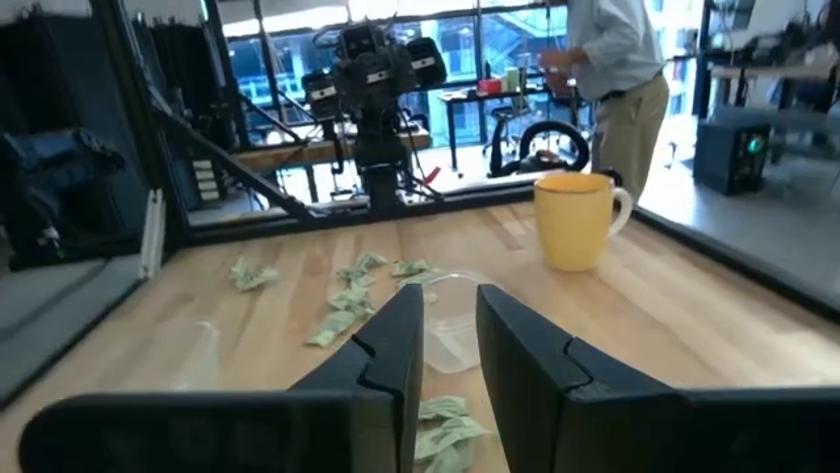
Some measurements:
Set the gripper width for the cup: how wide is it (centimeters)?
11.1
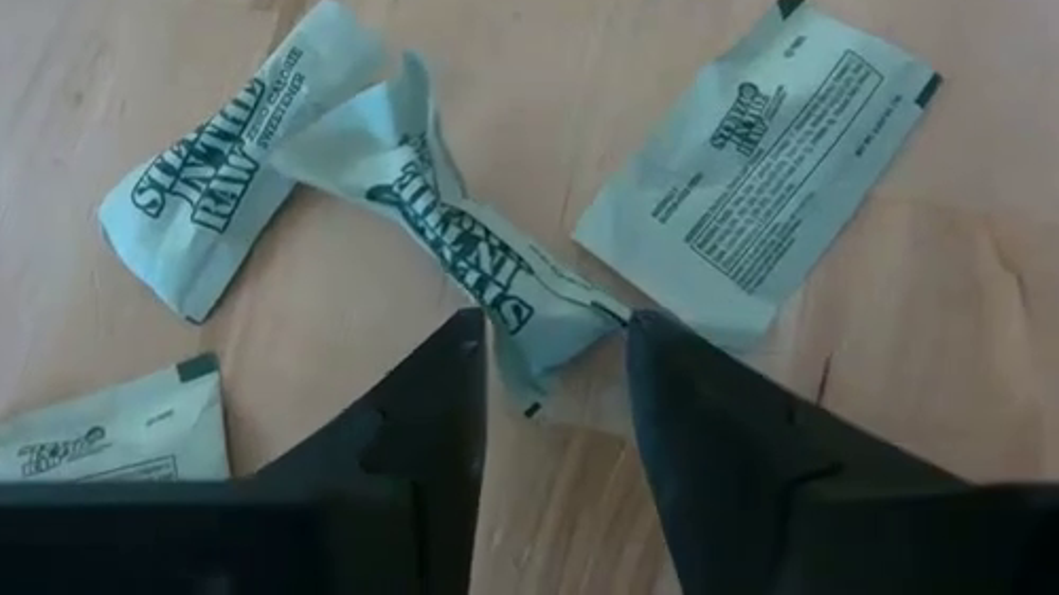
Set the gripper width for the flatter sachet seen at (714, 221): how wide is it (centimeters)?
3.4
